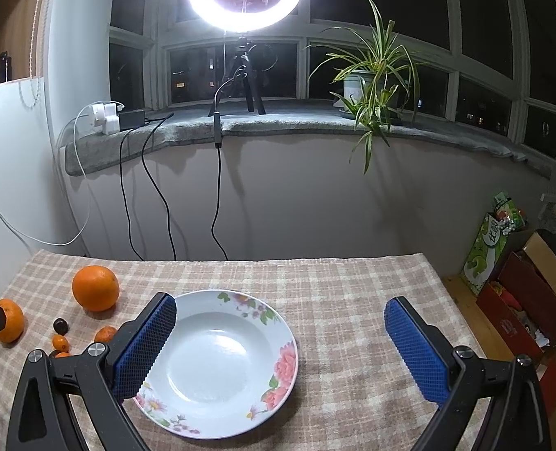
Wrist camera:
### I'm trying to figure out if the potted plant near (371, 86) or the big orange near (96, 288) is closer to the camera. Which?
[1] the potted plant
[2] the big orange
2

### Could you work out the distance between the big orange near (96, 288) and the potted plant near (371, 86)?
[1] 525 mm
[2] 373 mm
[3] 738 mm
1

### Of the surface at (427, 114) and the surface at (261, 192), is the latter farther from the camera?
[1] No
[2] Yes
1

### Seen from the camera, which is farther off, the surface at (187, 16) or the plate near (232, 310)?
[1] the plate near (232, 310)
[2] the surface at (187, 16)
2

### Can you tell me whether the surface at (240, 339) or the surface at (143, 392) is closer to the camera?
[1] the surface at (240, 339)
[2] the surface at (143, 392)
2

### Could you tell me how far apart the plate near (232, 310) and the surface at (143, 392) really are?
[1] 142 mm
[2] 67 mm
1

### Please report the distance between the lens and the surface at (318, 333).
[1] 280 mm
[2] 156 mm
1

